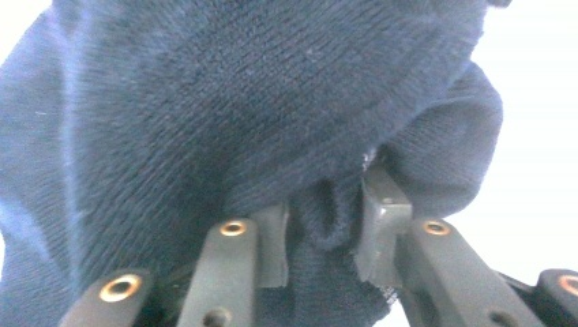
From the lens, the knitted garment near x=259, y=108 is about 3.1 in away.
From the lens, the point at x=128, y=215 is about 3.2 in away.
From the lens, the point at x=545, y=30 is about 6.2 in away.
From the lens, the point at x=266, y=51 is about 3.0 in away.
